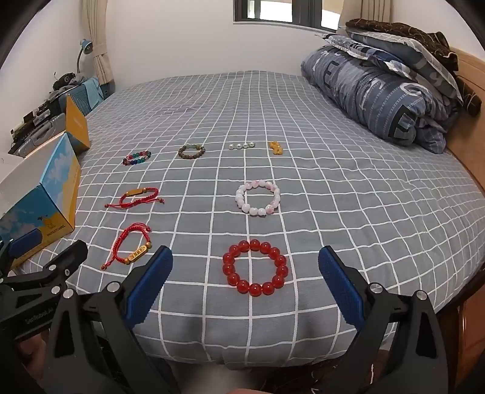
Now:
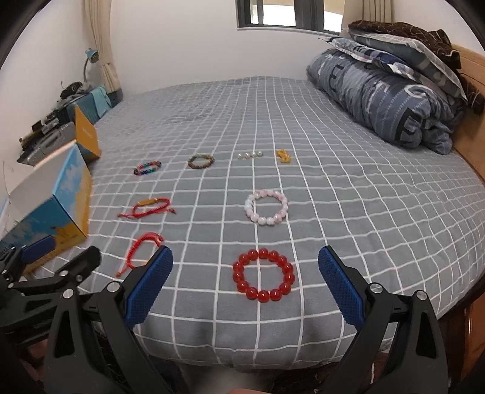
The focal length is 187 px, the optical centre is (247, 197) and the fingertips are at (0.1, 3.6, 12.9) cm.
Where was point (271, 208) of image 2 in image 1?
[263, 199]
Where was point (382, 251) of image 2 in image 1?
[377, 245]
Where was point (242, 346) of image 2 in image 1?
[234, 342]
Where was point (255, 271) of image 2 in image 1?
[247, 263]
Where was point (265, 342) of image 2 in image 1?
[258, 339]
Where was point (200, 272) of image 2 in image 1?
[189, 263]
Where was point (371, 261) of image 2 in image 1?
[366, 254]
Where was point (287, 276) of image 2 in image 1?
[280, 269]
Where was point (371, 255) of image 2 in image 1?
[366, 249]
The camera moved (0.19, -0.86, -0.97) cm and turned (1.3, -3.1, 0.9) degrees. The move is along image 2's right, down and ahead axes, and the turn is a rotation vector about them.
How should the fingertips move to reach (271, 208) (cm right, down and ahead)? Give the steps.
In image 1: (263, 199)
Lens distortion: small
With the camera's turn undone = (263, 199) rotated by (-1.3, 3.1, -0.9) degrees = (273, 203)
Shift in y = 203 - 208 = -5 px, too small to triangulate
Depth by eye ≈ 29.1 cm
Right of the camera = (x - centre x) × depth / focal length = (271 - 247) × 29.1 / 187 = 3.7 cm
Down from the camera = (y - centre y) × depth / focal length = (208 - 197) × 29.1 / 187 = 1.7 cm
Offset = (right, down, depth) - fingertips = (3.7, 1.7, 29.1) - (0.1, 3.6, 12.9) = (3.6, -1.9, 16.2) cm
If I closed now, would that point be between the fingertips? no
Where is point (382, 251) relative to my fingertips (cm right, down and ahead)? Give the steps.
In image 1: (377, 245)
Lens distortion: too large to triangulate
Depth by eye ≈ 21.1 cm
Right of the camera ≈ 19.5 cm
Down from the camera ≈ 7.8 cm
Offset = (right, down, depth) - fingertips = (19.5, 7.8, 21.1) - (0.1, 3.6, 12.9) = (19.4, 4.2, 8.2) cm
If I closed now, would that point be between the fingertips? no
